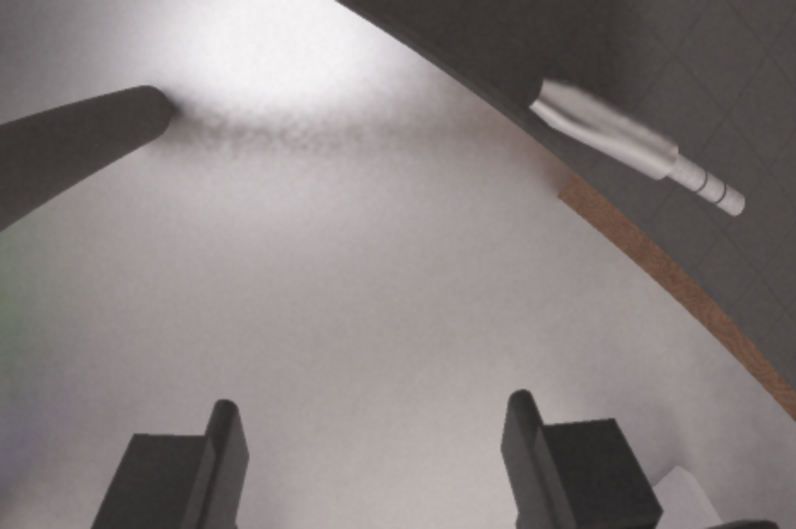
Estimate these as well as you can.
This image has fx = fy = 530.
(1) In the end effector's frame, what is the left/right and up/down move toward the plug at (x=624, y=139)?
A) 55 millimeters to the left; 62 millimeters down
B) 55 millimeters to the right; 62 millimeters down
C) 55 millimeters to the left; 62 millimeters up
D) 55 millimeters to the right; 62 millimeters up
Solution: D
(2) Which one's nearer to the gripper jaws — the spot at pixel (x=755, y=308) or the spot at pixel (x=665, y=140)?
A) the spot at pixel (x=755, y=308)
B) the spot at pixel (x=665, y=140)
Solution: B
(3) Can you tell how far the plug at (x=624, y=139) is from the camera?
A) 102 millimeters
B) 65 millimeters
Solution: A
